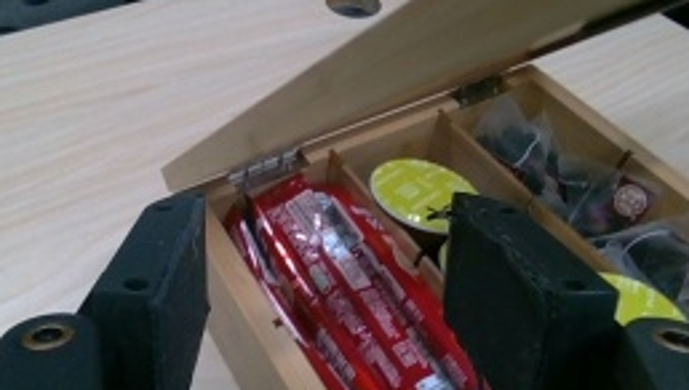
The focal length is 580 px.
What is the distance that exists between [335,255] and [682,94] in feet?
1.214

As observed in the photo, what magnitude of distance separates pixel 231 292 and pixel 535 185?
0.559 ft

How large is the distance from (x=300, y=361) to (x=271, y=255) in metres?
0.055

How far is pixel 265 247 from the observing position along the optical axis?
0.250m

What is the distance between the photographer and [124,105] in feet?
1.306

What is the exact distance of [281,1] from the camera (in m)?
0.514

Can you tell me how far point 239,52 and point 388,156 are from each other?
0.208 m

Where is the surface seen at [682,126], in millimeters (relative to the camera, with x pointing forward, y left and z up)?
(456, -246, 50)

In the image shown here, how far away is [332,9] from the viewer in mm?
528

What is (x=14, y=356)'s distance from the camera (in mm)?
61

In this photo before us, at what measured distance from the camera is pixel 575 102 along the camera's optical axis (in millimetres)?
335

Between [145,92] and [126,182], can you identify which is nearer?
[126,182]

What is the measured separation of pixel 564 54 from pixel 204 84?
0.978 ft

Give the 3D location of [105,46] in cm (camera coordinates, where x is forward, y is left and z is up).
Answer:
(44.1, 18.9, 11.7)

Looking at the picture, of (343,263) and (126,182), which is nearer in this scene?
(343,263)

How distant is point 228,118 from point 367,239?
195 millimetres

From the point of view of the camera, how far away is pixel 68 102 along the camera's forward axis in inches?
15.44

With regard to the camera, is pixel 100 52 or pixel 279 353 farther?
pixel 100 52

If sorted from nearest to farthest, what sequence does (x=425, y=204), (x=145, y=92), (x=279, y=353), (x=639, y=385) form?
(x=639, y=385) → (x=279, y=353) → (x=425, y=204) → (x=145, y=92)

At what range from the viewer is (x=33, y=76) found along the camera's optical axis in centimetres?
40.6

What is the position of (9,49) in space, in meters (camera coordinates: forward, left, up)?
(0.423, 0.260, 0.113)

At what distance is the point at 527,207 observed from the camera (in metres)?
0.286

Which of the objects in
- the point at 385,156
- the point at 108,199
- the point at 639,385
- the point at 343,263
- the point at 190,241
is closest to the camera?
the point at 639,385
